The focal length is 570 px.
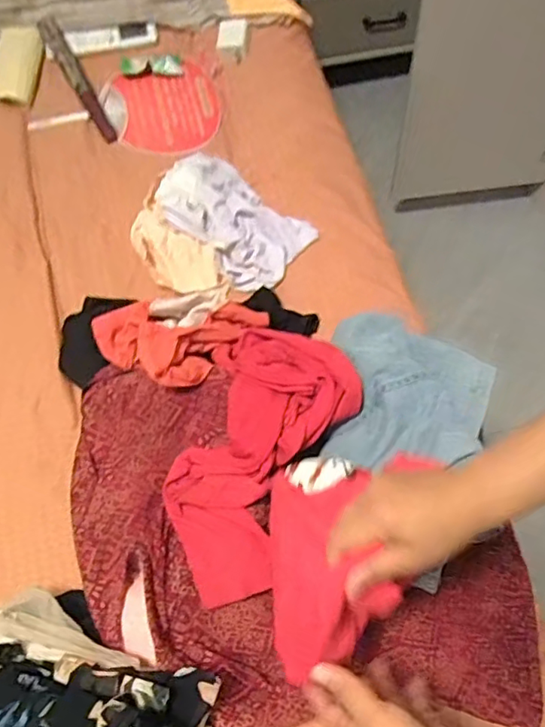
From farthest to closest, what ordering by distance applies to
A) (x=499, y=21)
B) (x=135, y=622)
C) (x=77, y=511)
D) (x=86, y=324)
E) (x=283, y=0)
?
(x=499, y=21) → (x=283, y=0) → (x=86, y=324) → (x=77, y=511) → (x=135, y=622)

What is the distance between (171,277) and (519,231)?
1.06 meters

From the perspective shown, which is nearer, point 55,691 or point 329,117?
point 55,691

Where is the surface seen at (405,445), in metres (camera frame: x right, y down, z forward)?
(0.155, 0.099, 0.627)

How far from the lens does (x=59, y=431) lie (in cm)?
82.0

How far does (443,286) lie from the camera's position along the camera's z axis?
155.2 centimetres

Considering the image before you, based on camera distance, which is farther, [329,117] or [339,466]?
[329,117]

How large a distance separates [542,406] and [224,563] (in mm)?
938

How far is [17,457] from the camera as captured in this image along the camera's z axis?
806 mm

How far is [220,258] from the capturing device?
916 millimetres

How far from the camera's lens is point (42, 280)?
3.145 ft

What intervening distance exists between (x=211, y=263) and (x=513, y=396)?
29.99 inches

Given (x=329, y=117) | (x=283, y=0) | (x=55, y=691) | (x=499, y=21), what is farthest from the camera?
(x=499, y=21)

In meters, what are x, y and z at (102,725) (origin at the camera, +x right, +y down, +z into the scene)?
(-0.135, 0.291, 0.425)

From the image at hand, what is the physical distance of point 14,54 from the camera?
115.2cm

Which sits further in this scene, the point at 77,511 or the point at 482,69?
the point at 482,69

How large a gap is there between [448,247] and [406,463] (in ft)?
3.84

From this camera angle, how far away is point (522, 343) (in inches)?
58.81

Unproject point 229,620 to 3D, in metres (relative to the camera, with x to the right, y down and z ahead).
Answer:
(-0.045, 0.283, 0.583)

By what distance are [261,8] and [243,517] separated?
3.308 ft

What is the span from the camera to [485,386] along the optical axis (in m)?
0.74

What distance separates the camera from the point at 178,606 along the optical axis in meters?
0.57

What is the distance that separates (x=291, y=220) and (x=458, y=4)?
74.7cm
